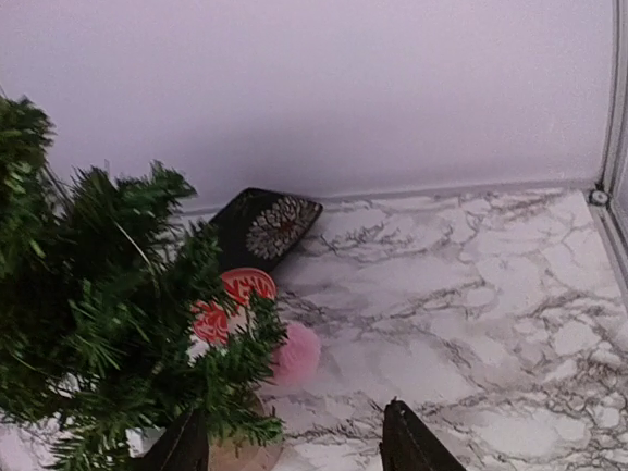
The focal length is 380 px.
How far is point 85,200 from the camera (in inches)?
6.92

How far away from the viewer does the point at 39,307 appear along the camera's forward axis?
148 millimetres

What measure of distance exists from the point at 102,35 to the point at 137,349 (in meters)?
0.603

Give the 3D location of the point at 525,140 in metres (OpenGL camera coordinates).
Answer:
(0.323, 0.142, -0.499)

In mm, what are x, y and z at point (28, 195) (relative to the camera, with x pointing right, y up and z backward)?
(-110, 16, -115)

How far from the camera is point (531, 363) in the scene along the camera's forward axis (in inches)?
13.00

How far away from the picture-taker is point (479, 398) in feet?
1.064

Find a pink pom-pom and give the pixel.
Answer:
(296,354)

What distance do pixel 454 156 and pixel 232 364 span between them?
47.9 centimetres

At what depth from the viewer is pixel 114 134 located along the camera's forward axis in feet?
2.225

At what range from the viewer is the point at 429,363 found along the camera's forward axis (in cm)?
37.0

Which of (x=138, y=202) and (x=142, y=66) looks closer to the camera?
(x=138, y=202)

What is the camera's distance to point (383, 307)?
1.458ft

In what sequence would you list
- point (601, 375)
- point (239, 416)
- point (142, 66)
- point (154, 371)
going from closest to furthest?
point (154, 371), point (239, 416), point (601, 375), point (142, 66)

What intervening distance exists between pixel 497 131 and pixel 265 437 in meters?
0.507

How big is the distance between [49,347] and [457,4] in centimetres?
53.3

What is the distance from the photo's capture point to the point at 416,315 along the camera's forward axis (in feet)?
1.380

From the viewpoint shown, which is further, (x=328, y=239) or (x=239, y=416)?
(x=328, y=239)
